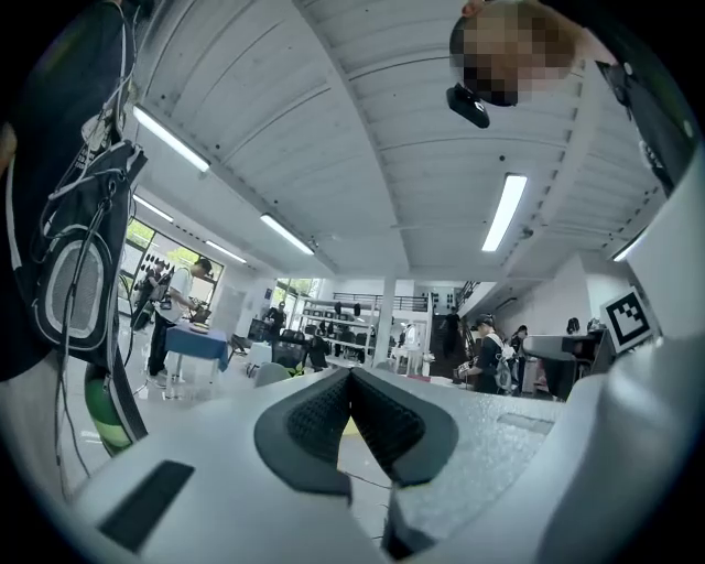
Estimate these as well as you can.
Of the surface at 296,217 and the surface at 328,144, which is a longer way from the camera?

The surface at 296,217.

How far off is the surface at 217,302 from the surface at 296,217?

Around 4.4 m.

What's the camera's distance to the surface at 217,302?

Around 4.6 m.

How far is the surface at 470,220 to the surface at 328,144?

Around 2.1 m.

